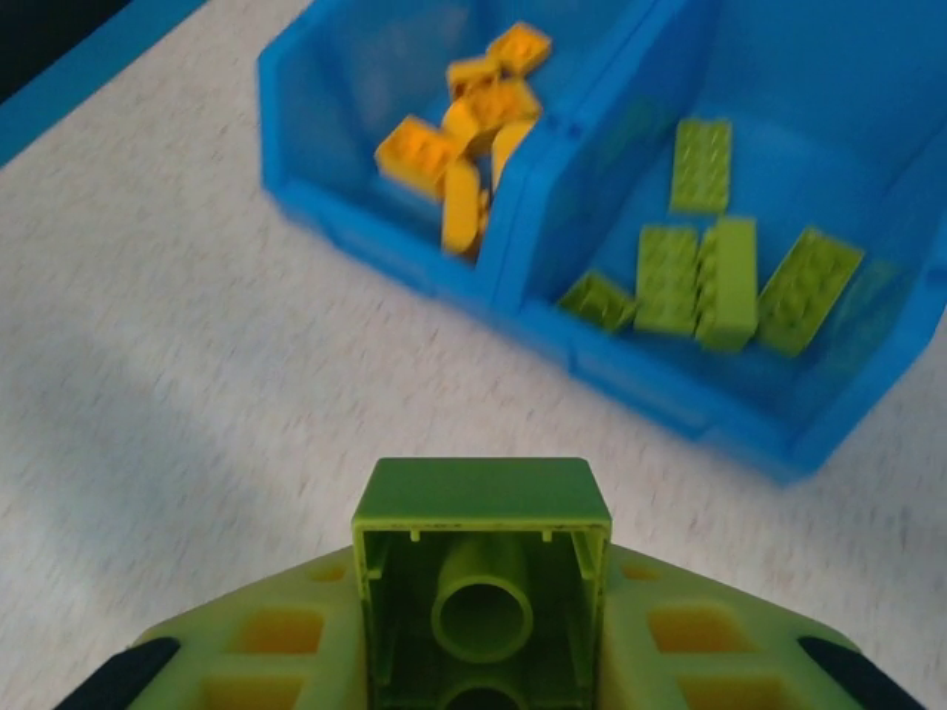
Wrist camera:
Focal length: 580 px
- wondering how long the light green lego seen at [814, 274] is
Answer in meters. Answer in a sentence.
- The maximum extent of the light green lego seen at [814, 274] is roughly 0.067 meters.
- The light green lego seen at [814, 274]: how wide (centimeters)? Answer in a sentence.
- Edge to edge, the light green lego seen at [814, 274] spans 3.1 centimeters.
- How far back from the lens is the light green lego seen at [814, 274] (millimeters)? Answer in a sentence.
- The z-distance from the camera to the light green lego seen at [814, 274] is 295 millimeters.
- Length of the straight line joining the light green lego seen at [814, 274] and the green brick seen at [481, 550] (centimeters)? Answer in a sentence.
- A straight line from the light green lego seen at [814, 274] to the green brick seen at [481, 550] would be 28.9 centimeters long.
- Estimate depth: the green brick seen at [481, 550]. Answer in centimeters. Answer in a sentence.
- Seen from the camera, the green brick seen at [481, 550] lies at a depth of 7.6 centimeters.
